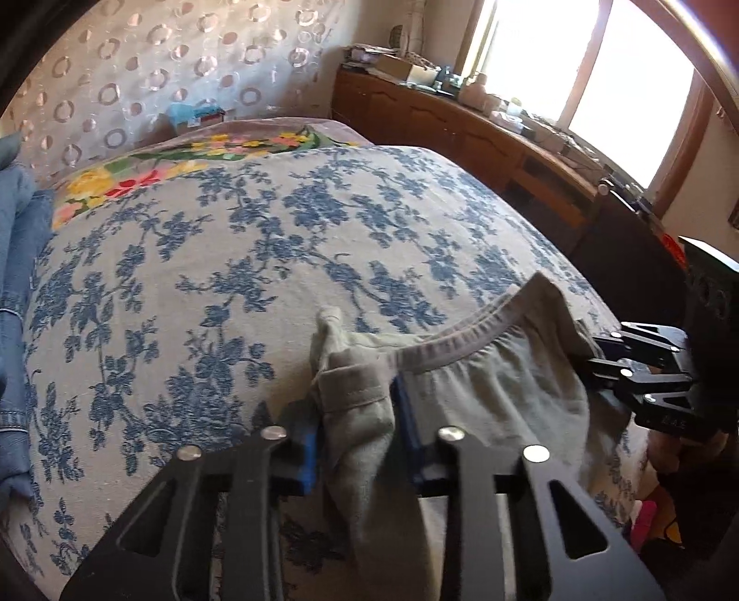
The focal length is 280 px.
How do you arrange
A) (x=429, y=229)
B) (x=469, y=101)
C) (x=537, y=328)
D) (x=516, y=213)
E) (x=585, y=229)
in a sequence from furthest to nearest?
(x=469, y=101) → (x=585, y=229) → (x=516, y=213) → (x=429, y=229) → (x=537, y=328)

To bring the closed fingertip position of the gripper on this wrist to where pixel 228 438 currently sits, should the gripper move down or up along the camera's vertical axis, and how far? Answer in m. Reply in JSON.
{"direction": "down", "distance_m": 0.018}

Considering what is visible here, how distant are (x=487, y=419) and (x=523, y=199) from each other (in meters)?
1.328

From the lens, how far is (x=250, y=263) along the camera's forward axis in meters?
0.161

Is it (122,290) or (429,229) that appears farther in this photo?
(429,229)

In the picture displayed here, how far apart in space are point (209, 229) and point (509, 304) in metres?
0.205

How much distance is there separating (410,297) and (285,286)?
2.93 inches

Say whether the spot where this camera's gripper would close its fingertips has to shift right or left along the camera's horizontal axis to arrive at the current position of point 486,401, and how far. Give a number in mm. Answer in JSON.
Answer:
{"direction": "right", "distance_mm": 63}

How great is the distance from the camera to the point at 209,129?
0.862m

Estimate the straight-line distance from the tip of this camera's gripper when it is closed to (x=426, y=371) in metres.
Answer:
0.032

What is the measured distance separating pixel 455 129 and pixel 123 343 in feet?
4.818

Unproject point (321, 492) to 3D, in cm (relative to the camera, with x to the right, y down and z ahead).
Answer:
(-1.6, 7.2, 9.7)

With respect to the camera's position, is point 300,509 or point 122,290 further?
point 122,290

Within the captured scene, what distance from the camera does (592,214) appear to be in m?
0.556

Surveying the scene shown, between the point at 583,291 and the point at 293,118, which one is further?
the point at 293,118

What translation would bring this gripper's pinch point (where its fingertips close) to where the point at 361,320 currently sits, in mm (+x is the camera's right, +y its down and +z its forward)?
(0, -30, 22)

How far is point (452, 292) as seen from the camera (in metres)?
0.183

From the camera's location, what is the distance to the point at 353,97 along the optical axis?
58.58 inches

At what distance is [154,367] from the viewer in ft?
0.358

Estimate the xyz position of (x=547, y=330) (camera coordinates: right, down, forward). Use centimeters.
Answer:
(12.2, 1.3, 15.9)

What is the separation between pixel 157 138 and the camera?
1.131 m

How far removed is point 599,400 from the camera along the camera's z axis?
0.137 m

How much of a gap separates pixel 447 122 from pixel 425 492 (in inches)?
59.22

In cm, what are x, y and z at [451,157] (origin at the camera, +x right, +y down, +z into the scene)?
(43.9, -75.8, 121.7)

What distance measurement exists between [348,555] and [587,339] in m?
0.185

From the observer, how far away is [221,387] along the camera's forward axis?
0.114 m

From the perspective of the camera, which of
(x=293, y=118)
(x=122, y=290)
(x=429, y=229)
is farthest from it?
(x=293, y=118)
